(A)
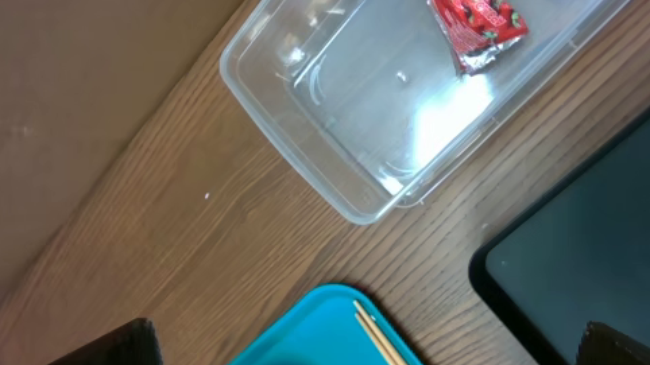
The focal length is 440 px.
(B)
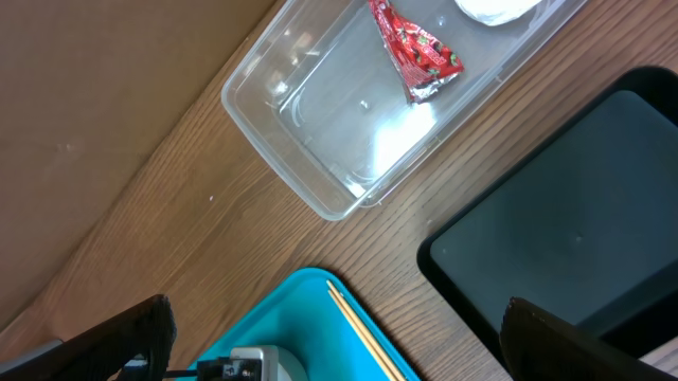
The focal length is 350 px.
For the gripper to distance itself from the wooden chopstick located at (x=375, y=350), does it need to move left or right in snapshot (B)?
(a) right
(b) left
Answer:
(b)
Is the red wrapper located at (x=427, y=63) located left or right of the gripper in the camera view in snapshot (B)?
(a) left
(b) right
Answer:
(b)
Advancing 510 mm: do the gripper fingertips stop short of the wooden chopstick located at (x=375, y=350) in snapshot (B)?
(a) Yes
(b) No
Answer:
(b)
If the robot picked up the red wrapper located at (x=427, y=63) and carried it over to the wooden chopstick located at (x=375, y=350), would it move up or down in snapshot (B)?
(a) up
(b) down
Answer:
(b)
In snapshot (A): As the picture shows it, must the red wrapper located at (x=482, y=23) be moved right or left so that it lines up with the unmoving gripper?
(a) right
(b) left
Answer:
(b)
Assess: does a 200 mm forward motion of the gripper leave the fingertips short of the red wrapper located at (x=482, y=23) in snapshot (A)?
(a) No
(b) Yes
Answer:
(b)
